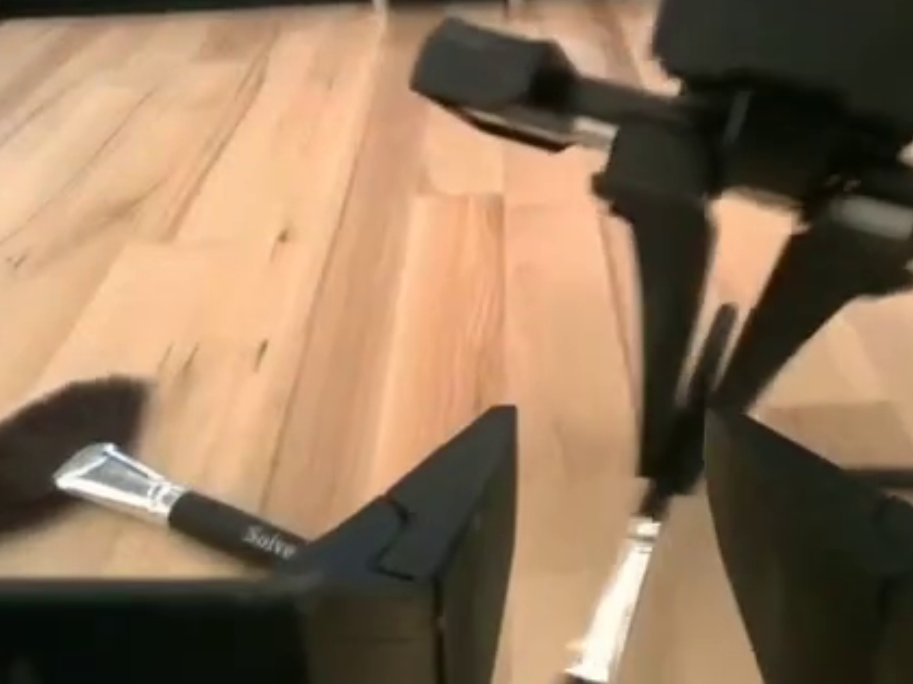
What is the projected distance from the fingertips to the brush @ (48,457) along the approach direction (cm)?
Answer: roughly 10.3 cm
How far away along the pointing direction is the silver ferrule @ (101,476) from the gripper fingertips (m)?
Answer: roughly 0.091 m
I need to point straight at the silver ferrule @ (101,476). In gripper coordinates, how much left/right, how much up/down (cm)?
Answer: left by 15.1 cm; down by 6.5 cm
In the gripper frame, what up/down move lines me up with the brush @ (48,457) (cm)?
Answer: down by 6.6 cm
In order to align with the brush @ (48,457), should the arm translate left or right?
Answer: left
